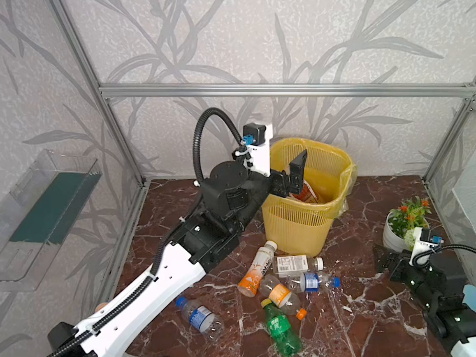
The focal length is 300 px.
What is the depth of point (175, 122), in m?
1.074
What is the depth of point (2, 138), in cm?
64.5
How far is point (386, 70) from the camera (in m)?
0.943
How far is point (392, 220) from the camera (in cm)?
99.2
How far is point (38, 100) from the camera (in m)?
0.745
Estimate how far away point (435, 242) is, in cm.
66.7
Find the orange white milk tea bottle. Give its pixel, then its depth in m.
(248, 286), 0.877 m
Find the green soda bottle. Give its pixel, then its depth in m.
(289, 346), 0.773 m
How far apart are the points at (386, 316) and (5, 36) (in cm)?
115.6
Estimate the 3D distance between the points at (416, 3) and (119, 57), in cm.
84.7
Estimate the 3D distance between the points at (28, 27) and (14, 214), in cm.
44.1
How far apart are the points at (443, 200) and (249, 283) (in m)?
0.842
